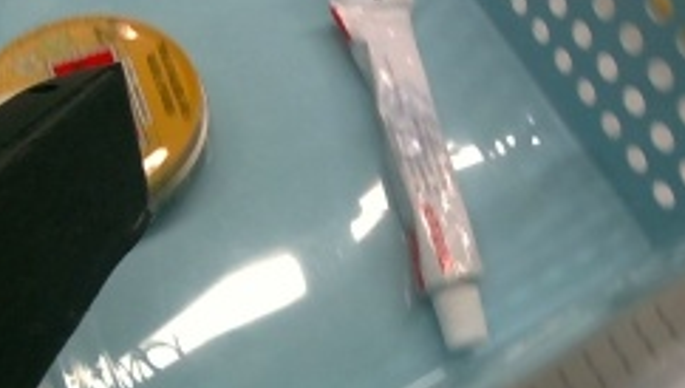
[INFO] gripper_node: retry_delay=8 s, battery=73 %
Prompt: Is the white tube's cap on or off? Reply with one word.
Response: On

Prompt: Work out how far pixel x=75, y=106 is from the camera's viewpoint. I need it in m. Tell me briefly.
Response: Pixel x=75, y=106 sits about 0.073 metres away.

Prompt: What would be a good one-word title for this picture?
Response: Basket

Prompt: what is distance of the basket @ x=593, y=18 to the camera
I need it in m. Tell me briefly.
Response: Looks like 0.196 metres.

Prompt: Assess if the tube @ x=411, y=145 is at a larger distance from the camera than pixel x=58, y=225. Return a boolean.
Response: True

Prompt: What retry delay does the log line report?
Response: The log line reports a retry delay of 8 s.

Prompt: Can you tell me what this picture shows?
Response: A white tube with red markings and a round gold tin lie in a shiny blue basket with holes in its side, with a dark gripper part reaching in from the left.

